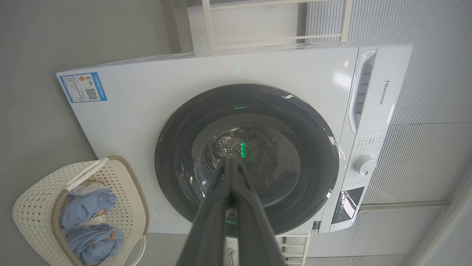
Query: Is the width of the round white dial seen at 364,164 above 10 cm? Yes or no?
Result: No.
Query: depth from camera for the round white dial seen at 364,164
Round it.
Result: 49 cm.
